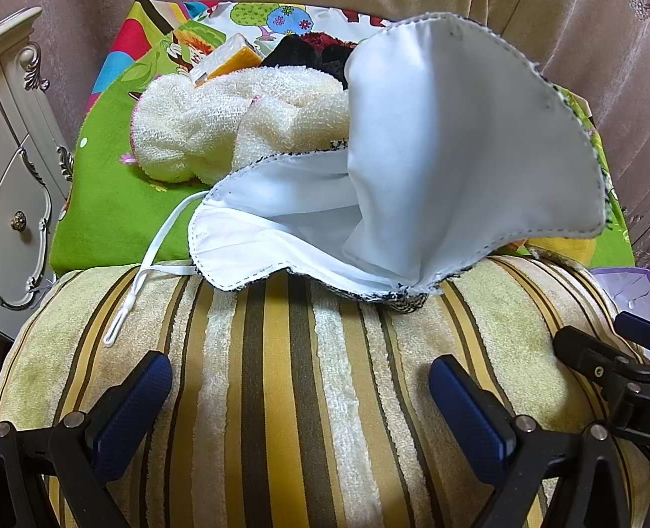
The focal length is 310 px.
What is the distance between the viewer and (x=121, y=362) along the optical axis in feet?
0.329

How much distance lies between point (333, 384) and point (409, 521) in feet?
0.183

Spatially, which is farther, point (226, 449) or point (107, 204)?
point (107, 204)

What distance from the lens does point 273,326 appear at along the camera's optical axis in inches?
4.72

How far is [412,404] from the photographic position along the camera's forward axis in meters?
0.100

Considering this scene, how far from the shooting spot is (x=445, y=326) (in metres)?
0.130

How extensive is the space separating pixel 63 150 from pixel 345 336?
54.8 cm

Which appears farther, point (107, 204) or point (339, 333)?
point (107, 204)

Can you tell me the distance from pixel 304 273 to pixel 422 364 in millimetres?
60

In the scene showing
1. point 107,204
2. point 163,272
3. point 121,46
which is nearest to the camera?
point 163,272

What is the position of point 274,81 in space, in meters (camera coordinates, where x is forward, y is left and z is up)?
(0.176, 0.031, 0.121)

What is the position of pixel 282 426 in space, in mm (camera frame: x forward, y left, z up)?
(89, 13, -52)

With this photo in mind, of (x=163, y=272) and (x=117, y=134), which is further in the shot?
(x=117, y=134)

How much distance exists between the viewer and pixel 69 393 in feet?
0.273

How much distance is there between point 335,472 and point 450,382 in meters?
0.047

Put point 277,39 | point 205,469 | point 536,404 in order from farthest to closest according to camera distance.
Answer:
1. point 277,39
2. point 536,404
3. point 205,469

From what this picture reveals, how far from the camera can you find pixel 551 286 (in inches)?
6.40

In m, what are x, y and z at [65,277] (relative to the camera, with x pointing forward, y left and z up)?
(0.170, 0.194, -0.010)

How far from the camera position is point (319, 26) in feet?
1.707

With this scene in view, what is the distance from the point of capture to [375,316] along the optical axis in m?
0.131

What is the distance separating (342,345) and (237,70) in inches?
7.66

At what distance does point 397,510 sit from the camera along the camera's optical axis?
0.069 m

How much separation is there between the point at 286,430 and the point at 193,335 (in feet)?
0.182
